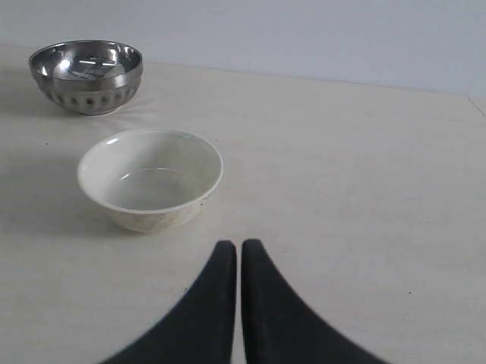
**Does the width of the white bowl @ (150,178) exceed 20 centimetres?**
No

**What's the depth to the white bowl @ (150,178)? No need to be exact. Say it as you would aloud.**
Forty centimetres

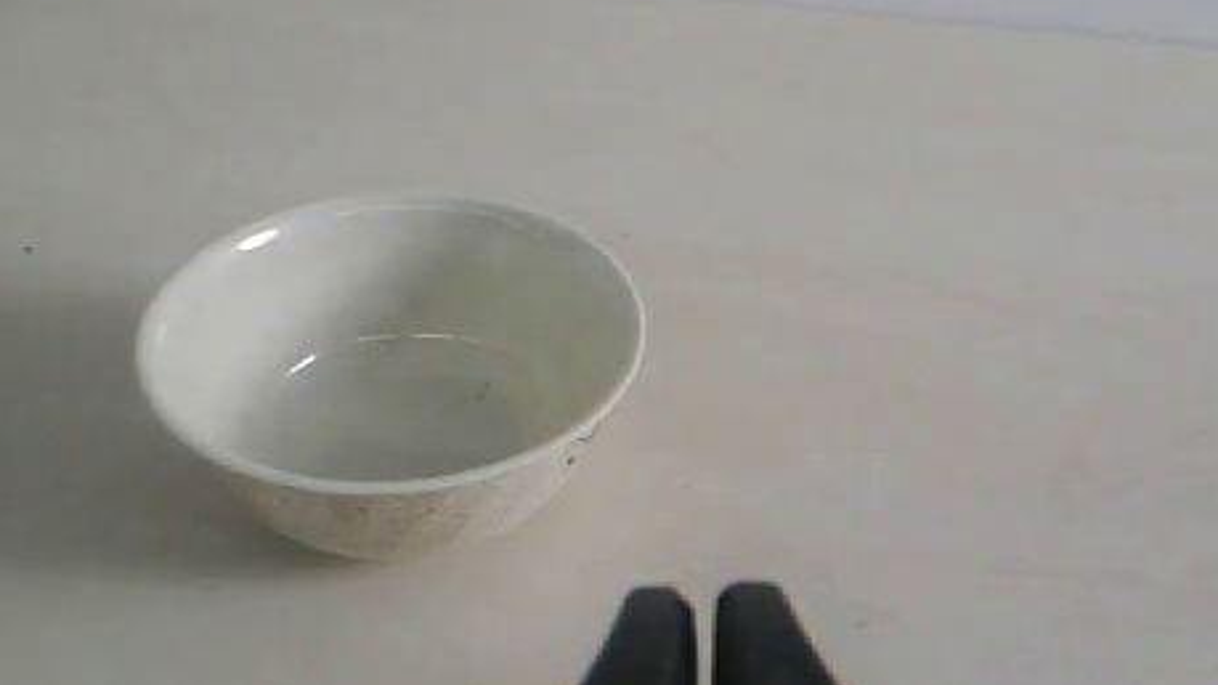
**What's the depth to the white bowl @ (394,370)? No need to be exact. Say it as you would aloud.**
Forty centimetres

